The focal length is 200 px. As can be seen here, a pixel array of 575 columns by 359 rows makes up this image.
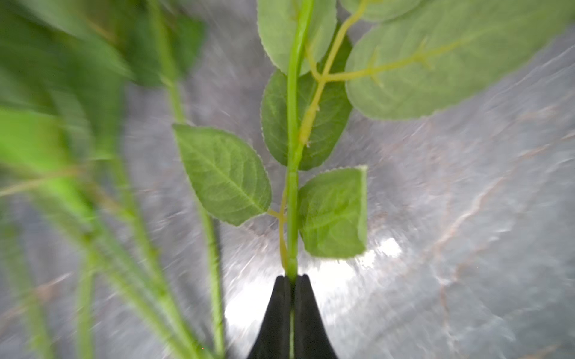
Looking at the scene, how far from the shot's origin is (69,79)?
9.0 cm

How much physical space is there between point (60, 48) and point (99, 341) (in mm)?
167

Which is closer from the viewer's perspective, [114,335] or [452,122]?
[452,122]

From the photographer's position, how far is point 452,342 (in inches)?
4.99

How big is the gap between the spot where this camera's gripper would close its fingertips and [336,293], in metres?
0.047

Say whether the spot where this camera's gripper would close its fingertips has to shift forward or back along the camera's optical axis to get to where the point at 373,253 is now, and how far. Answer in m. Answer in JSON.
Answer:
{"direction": "forward", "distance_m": 0.028}

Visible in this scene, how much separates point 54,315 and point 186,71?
0.578ft

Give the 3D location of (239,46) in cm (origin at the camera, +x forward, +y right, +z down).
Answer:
(11.5, -2.8, -6.8)

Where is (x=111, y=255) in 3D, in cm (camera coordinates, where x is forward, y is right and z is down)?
(13.0, -11.4, 4.8)

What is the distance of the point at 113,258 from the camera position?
0.130 m

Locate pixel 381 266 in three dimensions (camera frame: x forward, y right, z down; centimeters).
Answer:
(12.4, 5.7, 5.3)

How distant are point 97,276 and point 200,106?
0.124m

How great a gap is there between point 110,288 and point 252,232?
102mm

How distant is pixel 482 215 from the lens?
119 millimetres

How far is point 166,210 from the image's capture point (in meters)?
0.126

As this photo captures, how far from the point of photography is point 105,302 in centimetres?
13.3

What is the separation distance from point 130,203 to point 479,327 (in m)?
0.230

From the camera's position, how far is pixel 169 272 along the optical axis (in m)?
0.129

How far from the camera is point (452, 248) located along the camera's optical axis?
0.399 ft

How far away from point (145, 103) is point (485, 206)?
210 millimetres

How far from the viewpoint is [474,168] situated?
0.383ft

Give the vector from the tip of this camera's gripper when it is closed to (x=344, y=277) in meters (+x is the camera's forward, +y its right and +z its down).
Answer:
(0.030, 0.035, 0.009)

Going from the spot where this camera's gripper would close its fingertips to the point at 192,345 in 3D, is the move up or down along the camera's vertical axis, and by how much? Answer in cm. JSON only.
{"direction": "down", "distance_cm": 5.5}
